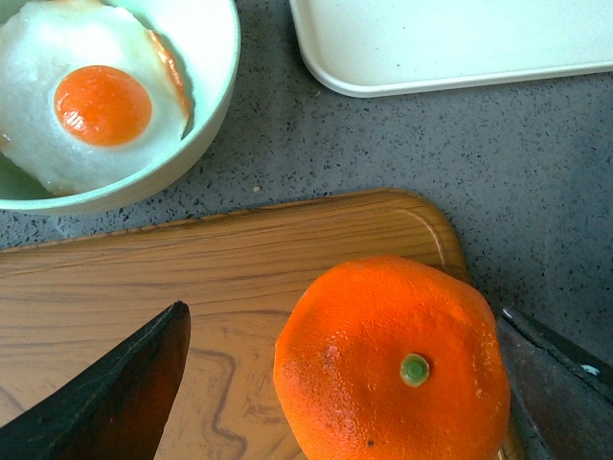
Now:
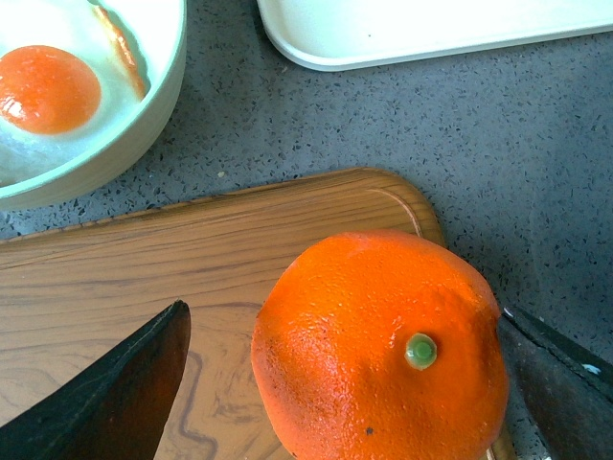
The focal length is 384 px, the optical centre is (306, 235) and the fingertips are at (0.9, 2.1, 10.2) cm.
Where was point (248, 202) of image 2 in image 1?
[282, 217]
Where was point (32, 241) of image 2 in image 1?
[82, 244]
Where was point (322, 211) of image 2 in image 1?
[351, 228]
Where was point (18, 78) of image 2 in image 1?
[82, 95]
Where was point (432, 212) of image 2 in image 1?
[453, 233]
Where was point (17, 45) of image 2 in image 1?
[81, 65]
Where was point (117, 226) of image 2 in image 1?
[161, 233]
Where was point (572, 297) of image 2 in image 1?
[585, 321]
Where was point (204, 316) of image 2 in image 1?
[238, 321]
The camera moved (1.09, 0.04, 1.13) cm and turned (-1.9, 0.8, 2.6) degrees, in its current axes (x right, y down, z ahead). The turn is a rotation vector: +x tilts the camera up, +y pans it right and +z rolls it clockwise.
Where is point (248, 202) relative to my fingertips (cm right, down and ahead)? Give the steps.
Match in image 1: (282, 217)
Lens distortion: small
Without the rotation = (282, 217) rotated by (1.9, -0.8, -2.6) degrees = (275, 205)
Disparity in x = 275 − 248 = 27 px
Pixels from centre = 275 − 306 = -31 px
Depth = (focal length × move right − pixels from centre × move ahead) / disparity = (384 × 1.09 − (-31) × 1.13) / 27 = (418.56 − (-35.03)) / 27 = 453.59 / 27 = 16.8 cm
Right of the camera = (x − centre x) × depth / focal length = (248 − 306) × 16.8 / 384 = -2.5 cm
Down from the camera = (y − centre y) × depth / focal length = (202 − 235) × 16.8 / 384 = -1.4 cm
From the fingertips = (right, down, depth) − fingertips = (-2.5, -1.4, 16.8) − (0.9, 2.1, 10.2) = (-3.4, -3.5, 6.6) cm
Is that point where the fingertips would close? no
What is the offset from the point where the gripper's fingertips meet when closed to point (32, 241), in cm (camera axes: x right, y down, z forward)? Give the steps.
Match in image 1: (82, 244)
Lens distortion: small
Without the rotation = (82, 244) rotated by (1.9, -0.8, -2.6) degrees = (75, 242)
Disparity in x = 75 − 32 = 43 px
Pixels from centre = 75 − 306 = -231 px
Depth = (focal length × move right − pixels from centre × move ahead) / disparity = (384 × 1.09 − (-231) × 1.13) / 43 = (418.56 − (-261.03)) / 43 = 679.59 / 43 = 15.8 cm
Right of the camera = (x − centre x) × depth / focal length = (32 − 306) × 15.8 / 384 = -11.3 cm
Down from the camera = (y − centre y) × depth / focal length = (241 − 235) × 15.8 / 384 = 0.2 cm
From the fingertips = (right, down, depth) − fingertips = (-11.3, 0.2, 15.8) − (0.9, 2.1, 10.2) = (-12.2, -1.9, 5.6) cm
Is that point where the fingertips would close? no
